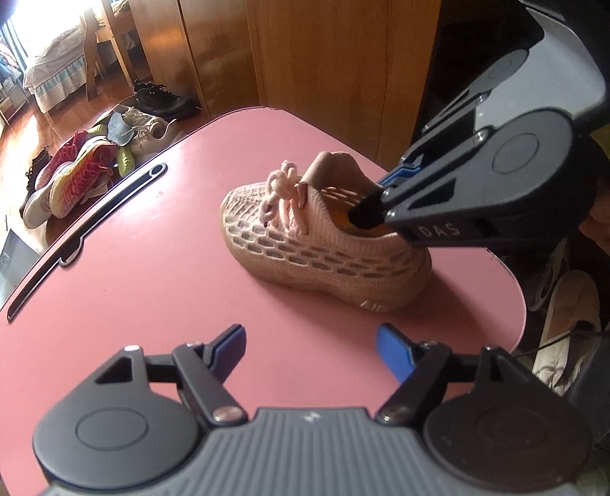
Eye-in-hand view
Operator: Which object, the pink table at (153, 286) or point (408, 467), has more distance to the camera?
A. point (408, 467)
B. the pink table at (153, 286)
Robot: B. the pink table at (153, 286)
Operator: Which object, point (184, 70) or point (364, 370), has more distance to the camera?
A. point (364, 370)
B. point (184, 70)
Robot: B. point (184, 70)
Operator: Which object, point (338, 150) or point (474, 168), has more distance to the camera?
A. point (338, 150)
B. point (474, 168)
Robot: A. point (338, 150)
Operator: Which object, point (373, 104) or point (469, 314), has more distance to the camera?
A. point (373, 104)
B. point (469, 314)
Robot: A. point (373, 104)
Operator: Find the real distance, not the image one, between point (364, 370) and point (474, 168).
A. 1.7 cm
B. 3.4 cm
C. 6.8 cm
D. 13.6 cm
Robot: D. 13.6 cm
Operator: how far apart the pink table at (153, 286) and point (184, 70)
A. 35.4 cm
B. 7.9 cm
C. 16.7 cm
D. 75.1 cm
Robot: D. 75.1 cm
